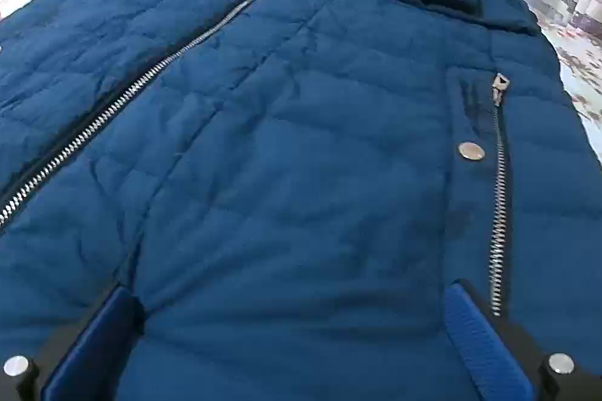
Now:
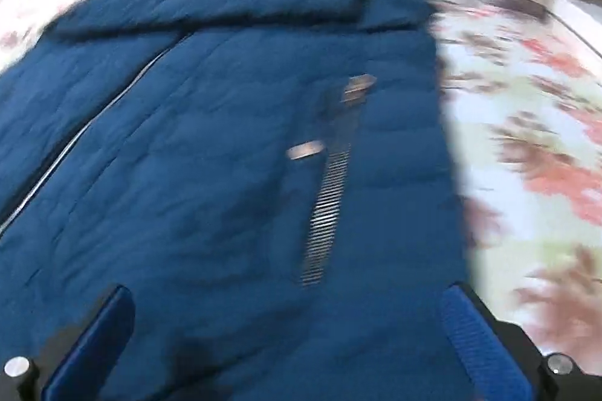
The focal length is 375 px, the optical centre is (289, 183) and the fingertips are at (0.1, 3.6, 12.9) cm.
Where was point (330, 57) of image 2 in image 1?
[459, 45]
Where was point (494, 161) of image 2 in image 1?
out of view
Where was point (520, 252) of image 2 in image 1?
out of view
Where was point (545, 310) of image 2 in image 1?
out of view
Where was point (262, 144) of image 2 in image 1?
[417, 133]
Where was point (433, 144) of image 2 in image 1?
[590, 173]
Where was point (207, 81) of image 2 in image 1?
[324, 40]
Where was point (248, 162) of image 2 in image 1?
[408, 155]
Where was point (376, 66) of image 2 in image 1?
[506, 66]
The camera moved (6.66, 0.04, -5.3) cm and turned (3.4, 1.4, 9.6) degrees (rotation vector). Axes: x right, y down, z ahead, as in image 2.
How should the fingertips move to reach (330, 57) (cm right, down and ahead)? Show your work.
Same point in image 1: (459, 45)
Lens distortion: too large to triangulate
Depth by eye ≈ 29.9 cm
Right of the camera ≈ 3.5 cm
Down from the camera ≈ -10.5 cm
From the fingertips = (right, down, depth) − fingertips = (3.5, -10.5, 29.9) − (0.1, 3.6, 12.9) = (3.4, -14.1, 17.0) cm
Between the fingers? no
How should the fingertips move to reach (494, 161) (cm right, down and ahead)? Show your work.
Same point in image 1: out of view, so can't triangulate
Depth by eye ≈ 23.1 cm
Right of the camera ≈ 14.2 cm
Down from the camera ≈ -1.5 cm
From the fingertips = (right, down, depth) − fingertips = (14.2, -1.5, 23.1) − (0.1, 3.6, 12.9) = (14.1, -5.1, 10.2) cm
Between the fingers? no
